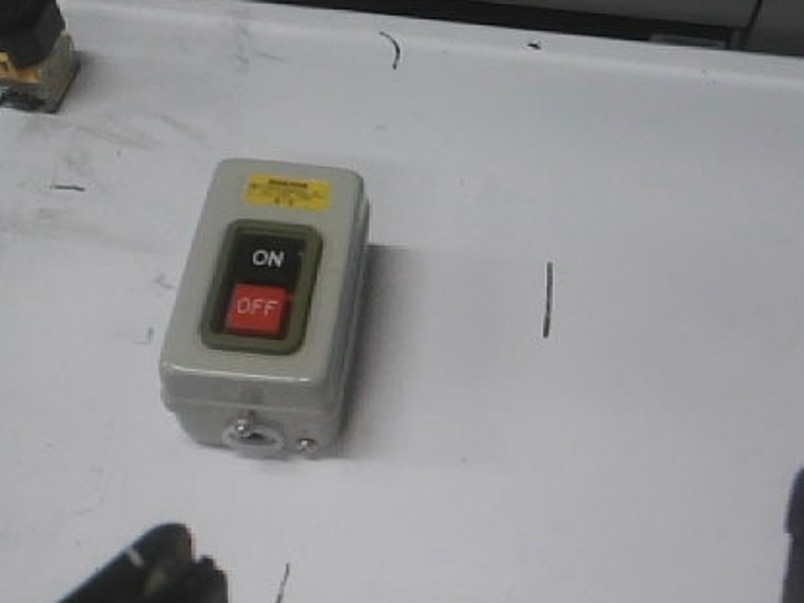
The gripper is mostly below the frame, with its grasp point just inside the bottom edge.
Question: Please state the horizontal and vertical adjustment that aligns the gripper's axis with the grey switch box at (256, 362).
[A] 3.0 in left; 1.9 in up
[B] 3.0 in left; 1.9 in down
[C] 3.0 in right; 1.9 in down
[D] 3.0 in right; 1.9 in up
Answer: B

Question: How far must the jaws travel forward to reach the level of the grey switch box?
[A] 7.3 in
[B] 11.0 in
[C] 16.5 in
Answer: A

